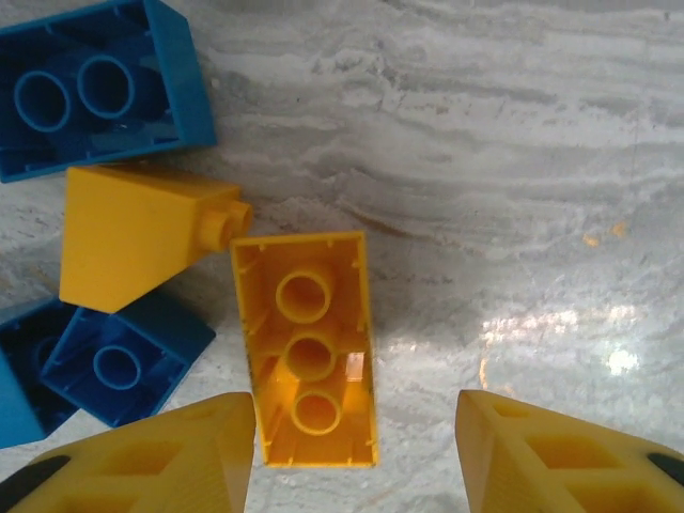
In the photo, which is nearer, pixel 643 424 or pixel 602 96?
pixel 602 96

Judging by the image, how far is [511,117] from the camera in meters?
0.11

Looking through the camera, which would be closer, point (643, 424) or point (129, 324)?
point (129, 324)

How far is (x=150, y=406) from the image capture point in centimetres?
11.8

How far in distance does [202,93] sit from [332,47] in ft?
0.12

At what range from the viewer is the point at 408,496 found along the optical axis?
0.14 m

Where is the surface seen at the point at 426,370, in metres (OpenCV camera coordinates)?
(0.024, 0.035, 0.128)

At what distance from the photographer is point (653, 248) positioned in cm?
11.3

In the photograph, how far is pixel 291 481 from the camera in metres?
0.14

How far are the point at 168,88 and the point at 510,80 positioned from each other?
8.2 cm

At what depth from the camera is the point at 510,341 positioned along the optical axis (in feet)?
0.41

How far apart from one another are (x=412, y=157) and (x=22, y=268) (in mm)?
124

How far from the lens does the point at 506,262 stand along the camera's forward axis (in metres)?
0.12

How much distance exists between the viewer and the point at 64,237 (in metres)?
0.09

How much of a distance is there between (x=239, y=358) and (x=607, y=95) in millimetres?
126

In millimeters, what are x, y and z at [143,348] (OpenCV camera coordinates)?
(-56, 25, 116)
